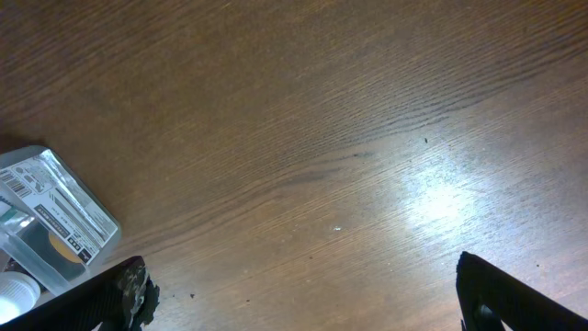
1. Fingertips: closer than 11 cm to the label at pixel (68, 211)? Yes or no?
no
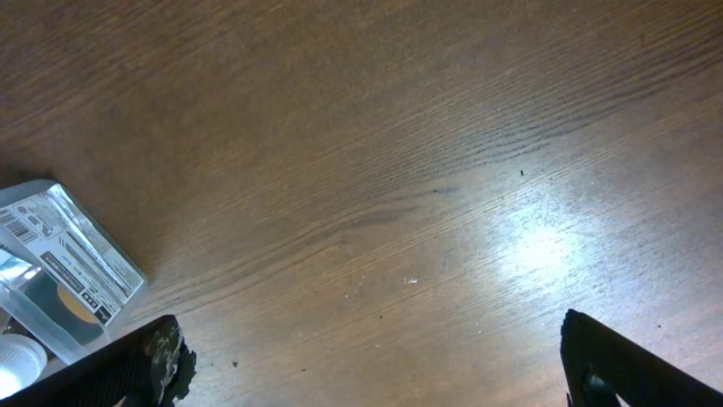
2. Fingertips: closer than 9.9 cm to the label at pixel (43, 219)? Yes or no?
no
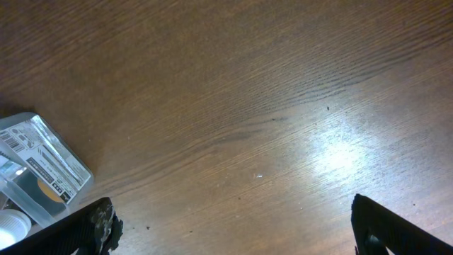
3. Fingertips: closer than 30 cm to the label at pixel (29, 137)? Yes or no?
yes
